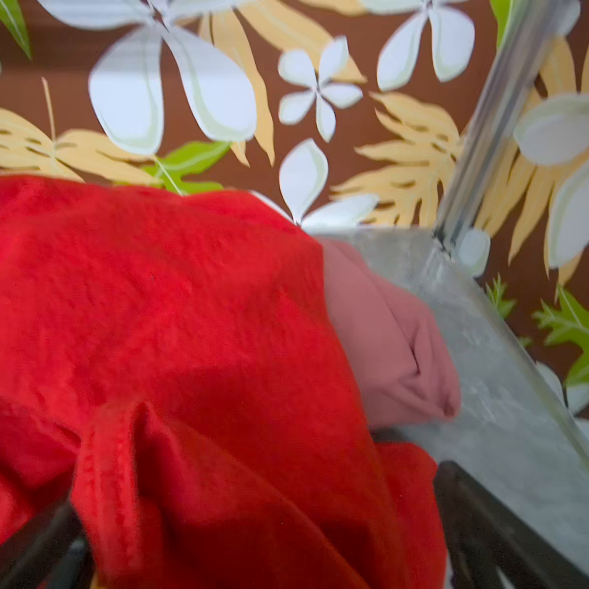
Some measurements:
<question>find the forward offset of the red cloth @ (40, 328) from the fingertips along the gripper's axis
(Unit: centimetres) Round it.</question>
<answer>4 centimetres</answer>
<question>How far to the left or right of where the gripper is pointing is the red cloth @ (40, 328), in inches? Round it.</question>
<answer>3 inches left</answer>
